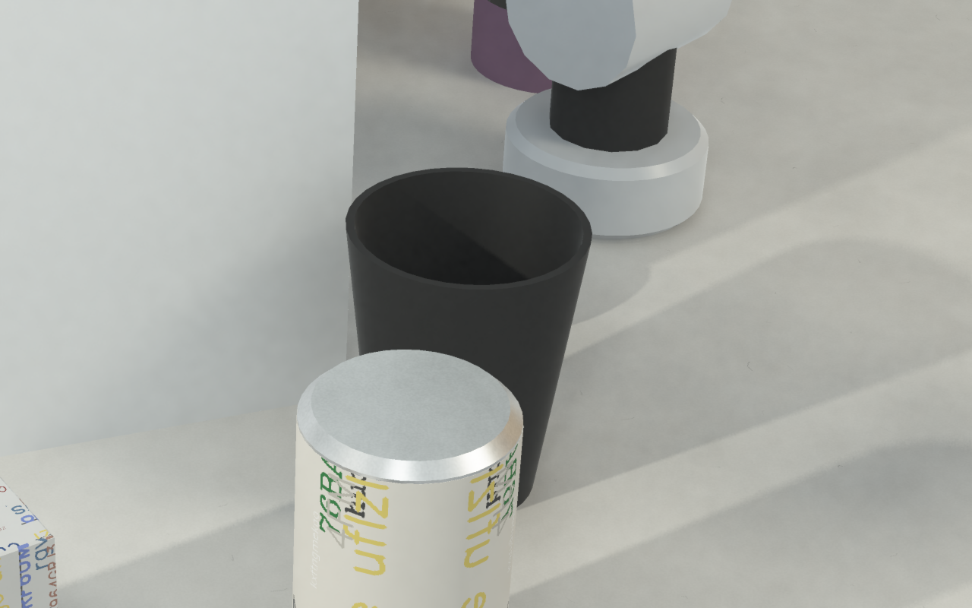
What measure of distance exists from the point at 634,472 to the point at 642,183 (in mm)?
175

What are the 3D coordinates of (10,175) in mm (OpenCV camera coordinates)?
(-162, -44, 791)

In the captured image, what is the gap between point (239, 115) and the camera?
814mm

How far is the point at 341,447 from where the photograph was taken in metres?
0.655

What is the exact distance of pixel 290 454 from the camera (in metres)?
0.859

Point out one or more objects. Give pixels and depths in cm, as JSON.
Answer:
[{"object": "cup", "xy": [472, 249], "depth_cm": 84.6}]

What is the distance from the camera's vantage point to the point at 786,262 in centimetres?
100.4

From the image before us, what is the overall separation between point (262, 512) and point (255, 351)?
0.228 feet

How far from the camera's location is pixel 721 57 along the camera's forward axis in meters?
1.179

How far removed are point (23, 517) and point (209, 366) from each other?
7.44 inches

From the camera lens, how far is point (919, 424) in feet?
2.960

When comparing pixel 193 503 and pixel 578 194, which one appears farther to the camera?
pixel 578 194

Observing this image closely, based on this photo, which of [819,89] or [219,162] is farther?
[819,89]

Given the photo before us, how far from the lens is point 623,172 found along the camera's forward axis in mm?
994

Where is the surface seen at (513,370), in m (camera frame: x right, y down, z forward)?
(0.009, 0.023, 0.791)

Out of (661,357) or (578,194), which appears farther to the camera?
(578,194)

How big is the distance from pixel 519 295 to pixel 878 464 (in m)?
0.185

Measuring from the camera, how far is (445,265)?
848mm
